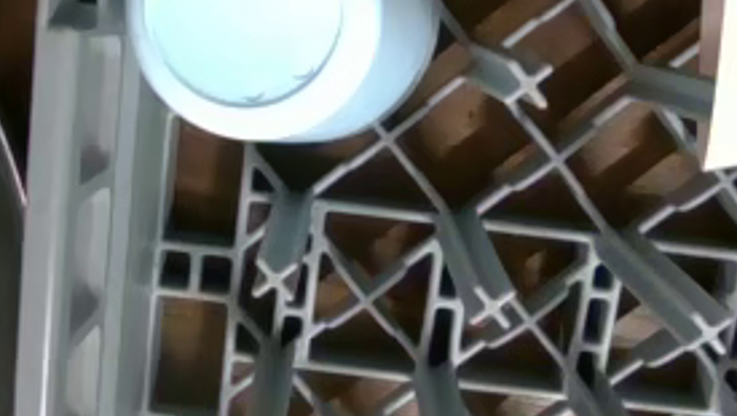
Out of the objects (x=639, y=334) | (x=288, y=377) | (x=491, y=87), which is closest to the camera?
(x=491, y=87)

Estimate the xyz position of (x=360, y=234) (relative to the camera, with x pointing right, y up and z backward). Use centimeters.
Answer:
(-0.3, -0.9, -29.3)

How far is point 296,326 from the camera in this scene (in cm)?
29.6

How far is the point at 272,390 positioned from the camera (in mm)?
256

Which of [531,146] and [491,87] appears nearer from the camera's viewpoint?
[491,87]

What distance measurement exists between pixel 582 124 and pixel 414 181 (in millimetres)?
57

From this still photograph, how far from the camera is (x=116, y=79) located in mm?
222

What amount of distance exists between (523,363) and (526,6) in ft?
0.393

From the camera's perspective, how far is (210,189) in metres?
0.290

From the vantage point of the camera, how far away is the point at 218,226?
293 millimetres

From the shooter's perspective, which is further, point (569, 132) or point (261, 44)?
point (569, 132)

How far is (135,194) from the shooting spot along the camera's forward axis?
252 millimetres

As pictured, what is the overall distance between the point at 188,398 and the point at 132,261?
0.235 feet

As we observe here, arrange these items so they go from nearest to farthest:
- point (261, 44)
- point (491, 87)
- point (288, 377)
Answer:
point (261, 44) < point (491, 87) < point (288, 377)

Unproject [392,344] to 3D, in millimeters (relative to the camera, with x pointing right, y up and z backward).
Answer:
(8, -46, -301)

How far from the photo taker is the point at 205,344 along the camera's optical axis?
11.92 inches

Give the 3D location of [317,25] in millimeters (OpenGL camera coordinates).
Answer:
(-11, 39, -181)

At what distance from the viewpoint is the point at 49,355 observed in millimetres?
205

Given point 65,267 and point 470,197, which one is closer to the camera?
point 65,267

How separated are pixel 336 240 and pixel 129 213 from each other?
7.5 cm

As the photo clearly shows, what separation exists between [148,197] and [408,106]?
8.8 centimetres

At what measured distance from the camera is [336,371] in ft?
0.995

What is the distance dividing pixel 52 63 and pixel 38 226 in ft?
0.124
